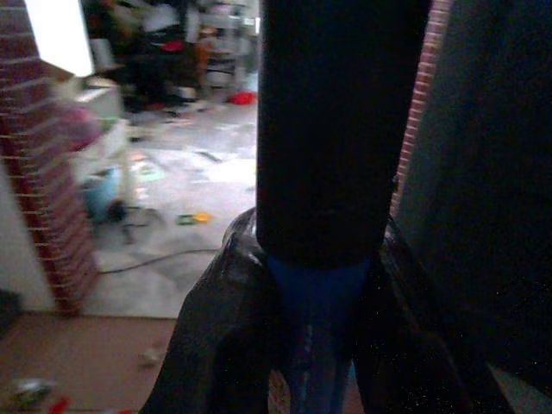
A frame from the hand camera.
Who's closer to the camera, the surface at (507,308) or the surface at (326,335)?
=> the surface at (326,335)
Compute the depth of the surface at (297,378) in camera coordinates.
=> 0.076 m
Tell me the distance from the viewpoint to the surface at (293,226).
=> 0.061 m
